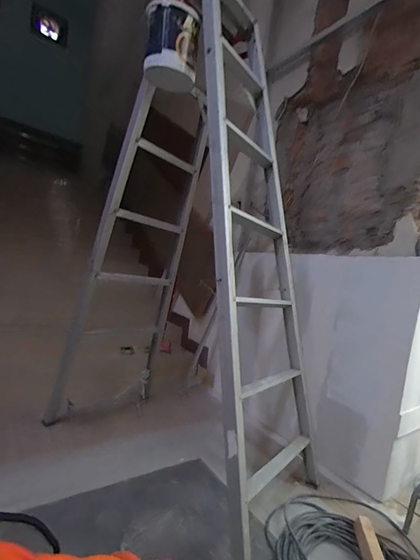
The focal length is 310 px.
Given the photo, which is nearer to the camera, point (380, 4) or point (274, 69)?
point (380, 4)

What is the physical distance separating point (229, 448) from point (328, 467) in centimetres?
70.7

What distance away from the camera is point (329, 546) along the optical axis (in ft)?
2.94

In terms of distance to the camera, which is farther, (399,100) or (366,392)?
(399,100)

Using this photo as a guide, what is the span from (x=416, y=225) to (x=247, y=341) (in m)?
1.12

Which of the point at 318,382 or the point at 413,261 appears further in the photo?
the point at 318,382

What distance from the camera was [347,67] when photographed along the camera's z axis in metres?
1.66

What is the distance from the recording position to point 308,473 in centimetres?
118.6

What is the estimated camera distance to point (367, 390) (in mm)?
1243

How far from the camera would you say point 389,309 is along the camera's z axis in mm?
1246

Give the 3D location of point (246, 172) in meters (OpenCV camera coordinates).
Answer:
(0.253, -0.699, 2.096)

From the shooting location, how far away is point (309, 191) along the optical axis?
1880mm

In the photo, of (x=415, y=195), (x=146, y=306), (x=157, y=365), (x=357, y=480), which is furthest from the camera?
(x=157, y=365)

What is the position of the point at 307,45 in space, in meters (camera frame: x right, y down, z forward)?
(0.597, -1.387, 1.938)

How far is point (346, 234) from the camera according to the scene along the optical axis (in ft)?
5.42

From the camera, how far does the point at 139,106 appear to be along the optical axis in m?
1.33

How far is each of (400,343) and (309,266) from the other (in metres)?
0.59

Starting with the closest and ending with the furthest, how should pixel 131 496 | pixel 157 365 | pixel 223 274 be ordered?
pixel 223 274 < pixel 131 496 < pixel 157 365

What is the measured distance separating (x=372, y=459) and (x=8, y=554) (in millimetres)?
1366

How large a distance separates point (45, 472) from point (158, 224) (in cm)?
117.0

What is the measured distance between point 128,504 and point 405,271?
4.500 ft

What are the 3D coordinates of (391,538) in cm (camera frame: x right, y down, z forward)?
(62.5, 89.3, 93.3)

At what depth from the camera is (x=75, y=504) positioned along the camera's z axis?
1008 millimetres
